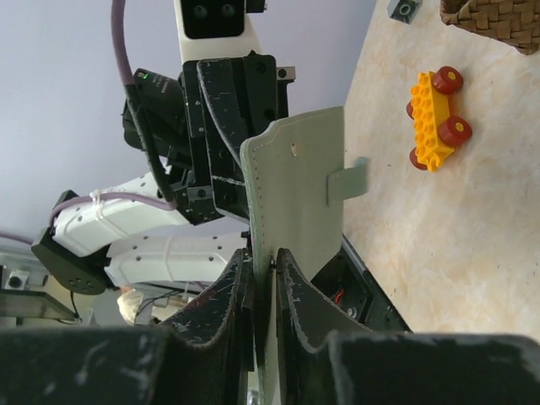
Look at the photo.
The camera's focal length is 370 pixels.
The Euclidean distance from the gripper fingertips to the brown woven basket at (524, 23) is 25.7 cm.
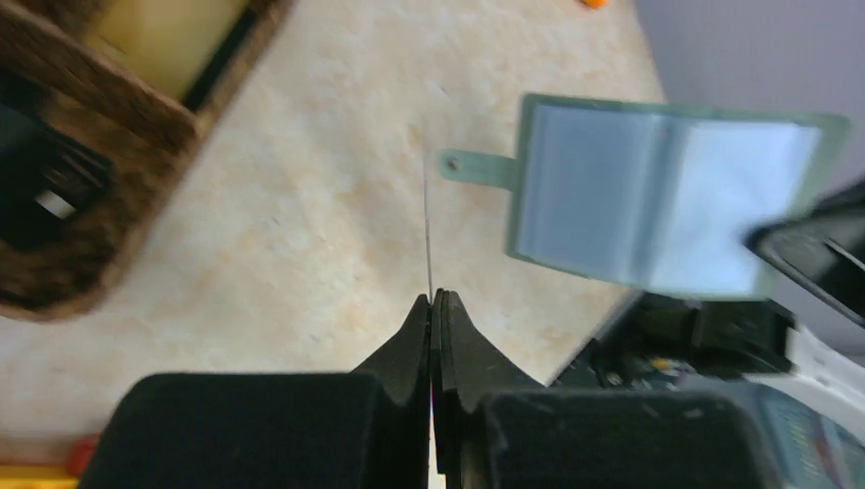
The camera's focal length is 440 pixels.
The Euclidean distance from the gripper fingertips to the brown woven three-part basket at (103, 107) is 22.4 cm.
